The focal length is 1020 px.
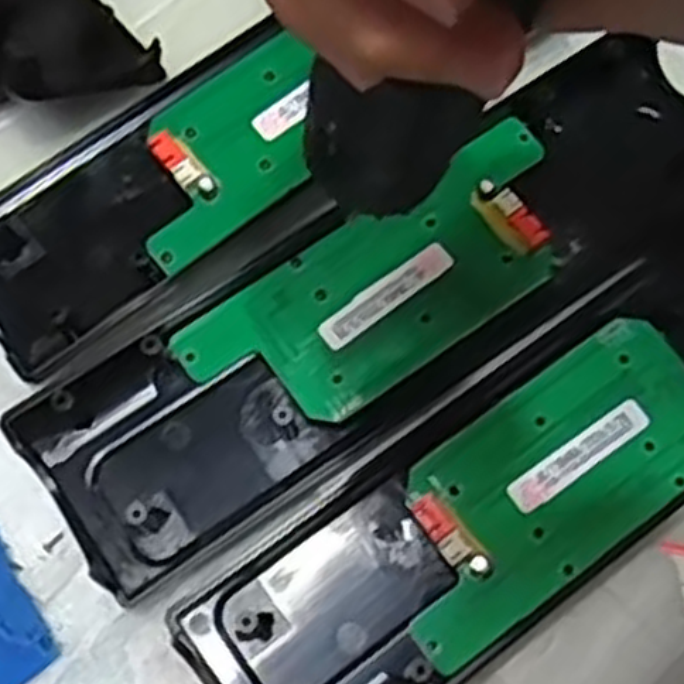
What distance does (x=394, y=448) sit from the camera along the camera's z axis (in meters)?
0.317

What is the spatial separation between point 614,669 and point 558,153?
0.170m

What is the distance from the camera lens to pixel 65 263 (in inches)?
13.65

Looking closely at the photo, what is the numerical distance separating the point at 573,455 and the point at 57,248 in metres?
0.183

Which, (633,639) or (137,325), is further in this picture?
(137,325)

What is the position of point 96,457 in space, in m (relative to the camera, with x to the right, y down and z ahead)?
(-0.075, 0.035, 0.319)

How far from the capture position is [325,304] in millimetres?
328

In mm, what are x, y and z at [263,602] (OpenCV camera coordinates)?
(-23, 77, 302)

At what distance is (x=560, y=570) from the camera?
0.294 meters

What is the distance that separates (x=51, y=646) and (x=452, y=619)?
4.66 inches

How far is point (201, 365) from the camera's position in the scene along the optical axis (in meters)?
0.325

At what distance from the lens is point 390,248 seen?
332 mm

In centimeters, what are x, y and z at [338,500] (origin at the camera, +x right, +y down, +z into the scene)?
(-0.1, 4.9, 31.1)

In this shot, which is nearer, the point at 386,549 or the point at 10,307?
the point at 386,549

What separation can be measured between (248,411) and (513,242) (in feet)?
0.332

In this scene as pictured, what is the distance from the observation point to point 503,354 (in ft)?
1.066

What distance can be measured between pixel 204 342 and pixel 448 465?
0.284 ft

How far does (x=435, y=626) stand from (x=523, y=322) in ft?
0.329

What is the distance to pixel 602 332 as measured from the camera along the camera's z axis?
1.039 feet

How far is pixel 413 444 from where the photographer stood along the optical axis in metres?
0.317
